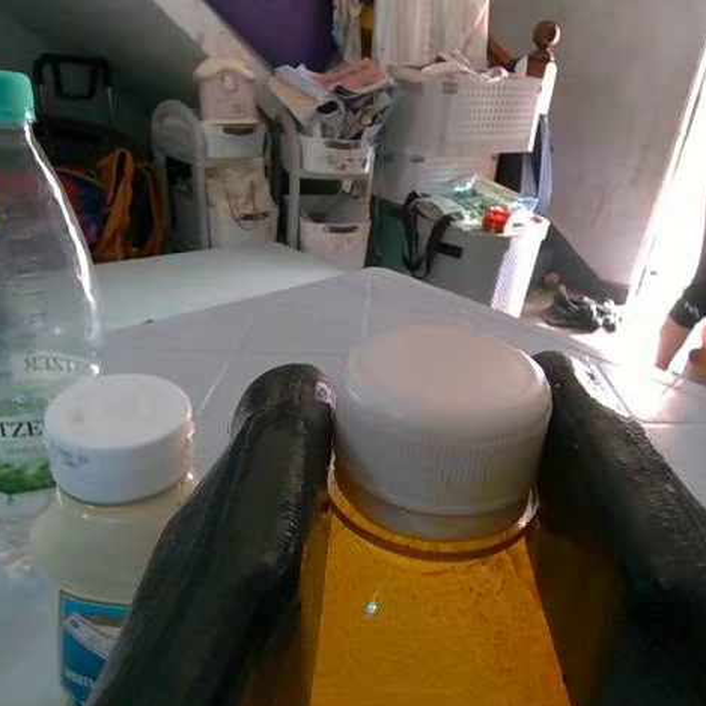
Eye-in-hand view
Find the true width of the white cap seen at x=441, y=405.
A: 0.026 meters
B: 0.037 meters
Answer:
A
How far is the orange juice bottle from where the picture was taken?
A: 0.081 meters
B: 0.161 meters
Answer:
A
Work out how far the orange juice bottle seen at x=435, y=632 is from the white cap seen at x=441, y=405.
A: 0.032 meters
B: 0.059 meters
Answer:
A
